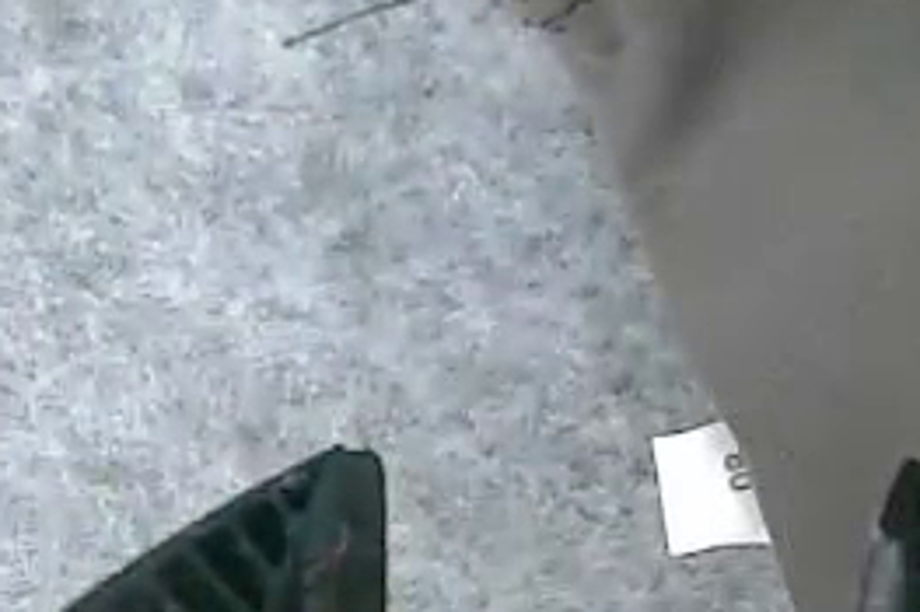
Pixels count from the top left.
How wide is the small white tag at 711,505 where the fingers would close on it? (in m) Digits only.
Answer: 0.010
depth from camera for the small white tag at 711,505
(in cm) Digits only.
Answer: 17.5
